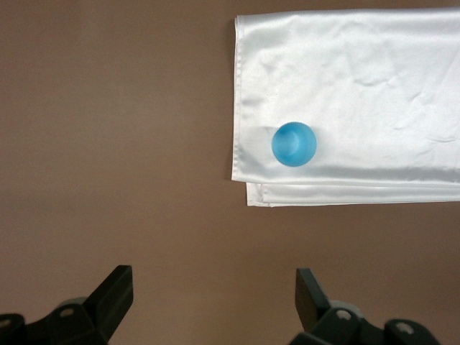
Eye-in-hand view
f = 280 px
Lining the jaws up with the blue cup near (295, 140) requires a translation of 0.110 m right and 0.093 m up.
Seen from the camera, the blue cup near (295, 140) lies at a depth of 0.445 m.
